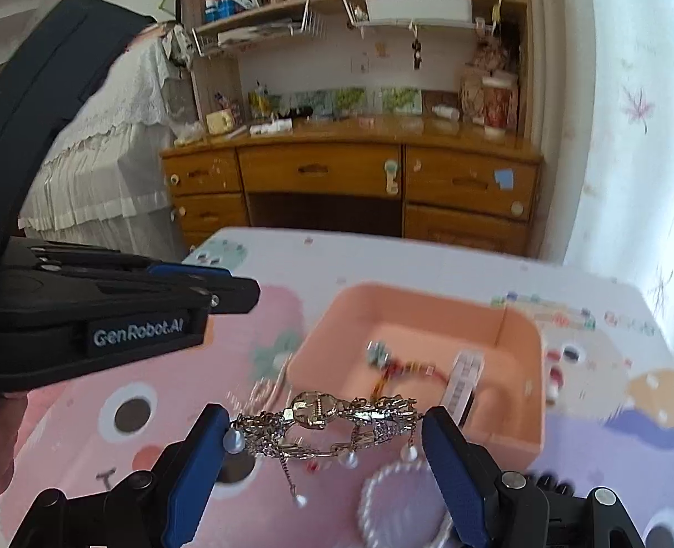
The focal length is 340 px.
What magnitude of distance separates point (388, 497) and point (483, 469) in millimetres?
154

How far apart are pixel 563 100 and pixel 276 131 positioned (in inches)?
31.35

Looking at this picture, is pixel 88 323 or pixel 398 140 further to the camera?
pixel 398 140

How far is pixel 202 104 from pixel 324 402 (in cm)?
146.7

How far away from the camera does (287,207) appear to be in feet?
3.71

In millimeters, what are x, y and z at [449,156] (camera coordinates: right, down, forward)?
(279, -300, 793)

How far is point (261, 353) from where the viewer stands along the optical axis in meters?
0.31

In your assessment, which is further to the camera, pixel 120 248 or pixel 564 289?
pixel 120 248

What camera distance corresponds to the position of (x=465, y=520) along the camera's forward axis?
0.06m

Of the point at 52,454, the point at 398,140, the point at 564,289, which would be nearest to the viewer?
the point at 52,454

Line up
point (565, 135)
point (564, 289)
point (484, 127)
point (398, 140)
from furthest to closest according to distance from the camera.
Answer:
point (484, 127)
point (398, 140)
point (565, 135)
point (564, 289)

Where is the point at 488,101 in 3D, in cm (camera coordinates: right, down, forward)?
(44.3, -52.7, 85.8)

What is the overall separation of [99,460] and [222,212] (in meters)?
1.05

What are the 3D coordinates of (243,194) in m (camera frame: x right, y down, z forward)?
(-0.305, -0.271, 1.096)

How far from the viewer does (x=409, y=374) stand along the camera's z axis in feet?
0.90

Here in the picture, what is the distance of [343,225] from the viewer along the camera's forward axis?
1075 mm

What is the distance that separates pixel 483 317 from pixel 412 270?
0.14 m

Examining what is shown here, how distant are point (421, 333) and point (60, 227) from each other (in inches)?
78.06

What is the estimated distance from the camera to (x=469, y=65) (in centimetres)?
102.2

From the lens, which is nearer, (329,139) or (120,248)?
(329,139)

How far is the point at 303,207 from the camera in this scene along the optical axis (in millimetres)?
1105

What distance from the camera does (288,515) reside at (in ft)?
0.59

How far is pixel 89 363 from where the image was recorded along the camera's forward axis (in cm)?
6.5
